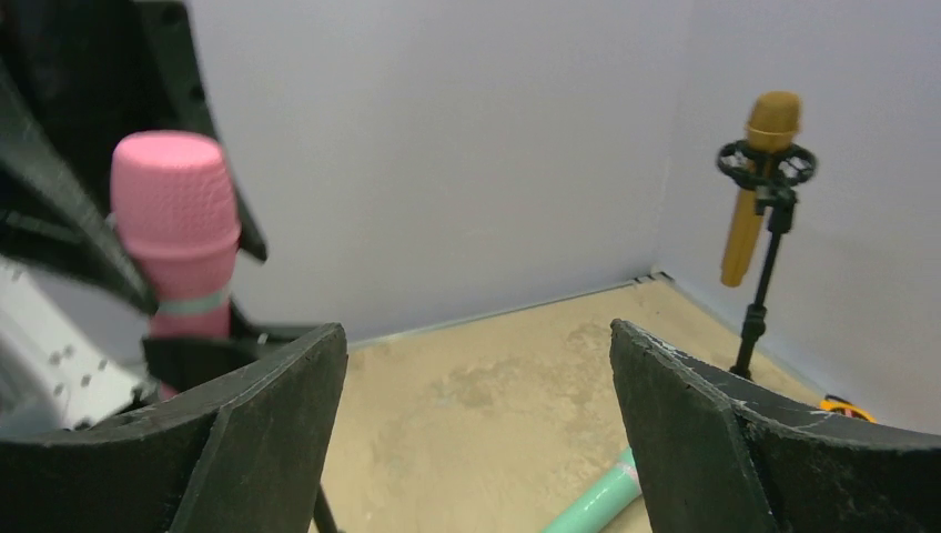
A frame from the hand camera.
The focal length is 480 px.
Question: Panning which way, right or left, would be sensible if you want the microphone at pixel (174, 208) centred in the shot?
Answer: left

Question: If the camera had to dodge the microphone, which way should it dodge, right or left?
Answer: right

